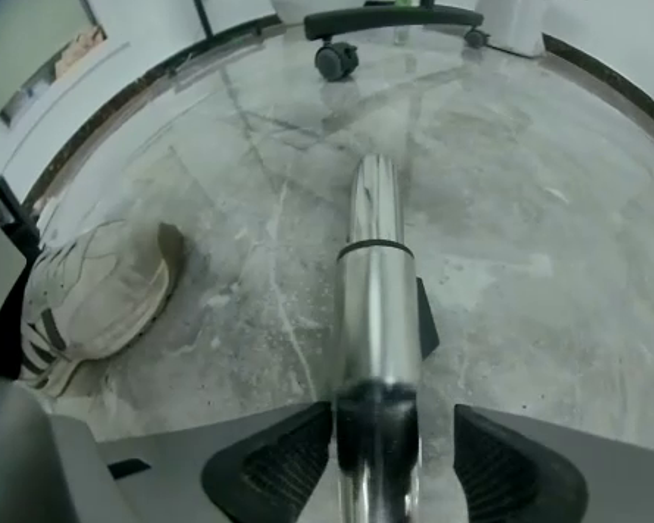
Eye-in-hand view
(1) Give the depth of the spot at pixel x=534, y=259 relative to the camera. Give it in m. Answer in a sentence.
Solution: The distance from the camera to the spot at pixel x=534, y=259 is 0.11 metres.
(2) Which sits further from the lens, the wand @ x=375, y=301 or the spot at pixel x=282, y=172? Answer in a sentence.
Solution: Between the spot at pixel x=282, y=172 and the wand @ x=375, y=301, the object deeper in the scene is the spot at pixel x=282, y=172.
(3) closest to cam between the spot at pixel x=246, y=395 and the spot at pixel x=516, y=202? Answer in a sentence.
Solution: Measured from the camera, the closer of the spot at pixel x=246, y=395 and the spot at pixel x=516, y=202 is the spot at pixel x=246, y=395.
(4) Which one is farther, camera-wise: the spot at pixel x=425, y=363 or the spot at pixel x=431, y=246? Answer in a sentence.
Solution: Checking the spot at pixel x=425, y=363 against the spot at pixel x=431, y=246, the farther from the camera turns out to be the spot at pixel x=431, y=246.
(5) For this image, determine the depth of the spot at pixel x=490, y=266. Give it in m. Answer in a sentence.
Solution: Along the camera's viewing axis, the spot at pixel x=490, y=266 is 0.12 metres out.
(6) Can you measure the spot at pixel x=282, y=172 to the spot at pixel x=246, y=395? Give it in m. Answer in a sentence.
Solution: The estimated distance from the spot at pixel x=246, y=395 to the spot at pixel x=282, y=172 is 0.18 metres.
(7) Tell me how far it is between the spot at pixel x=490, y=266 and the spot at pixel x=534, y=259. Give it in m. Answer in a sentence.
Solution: The distance separating the spot at pixel x=490, y=266 and the spot at pixel x=534, y=259 is roughly 0.04 metres.
